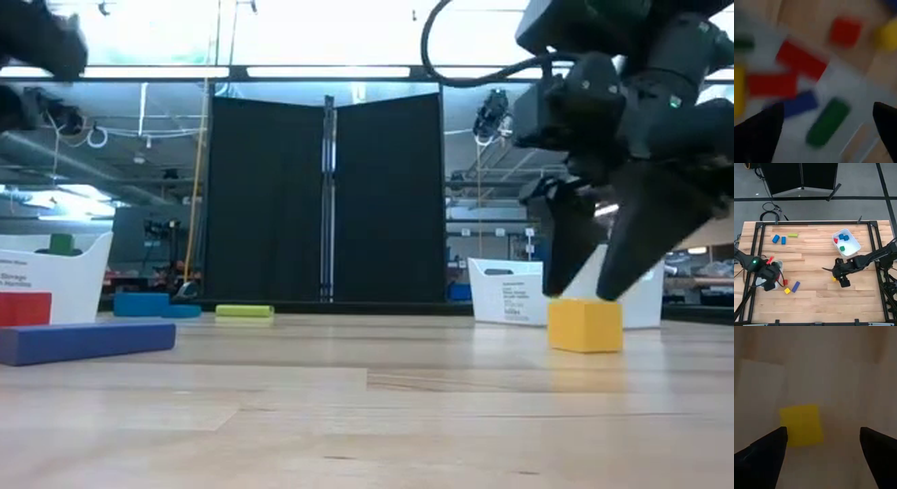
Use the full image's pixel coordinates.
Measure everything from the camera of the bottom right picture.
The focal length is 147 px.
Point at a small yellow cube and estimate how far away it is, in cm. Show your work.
Pixel: (801, 424)
Edges: (798, 405), (804, 446)
Size in the image = √((804 - 798)² + (446 - 405)²) = 41 px
Real size ≈ 3.1 cm
Depth = focal length · real size / size in the image = 147 · 3.1 / 41 = 11.1 cm
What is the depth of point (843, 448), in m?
0.139
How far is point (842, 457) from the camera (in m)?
0.138
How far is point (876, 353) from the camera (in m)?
0.147
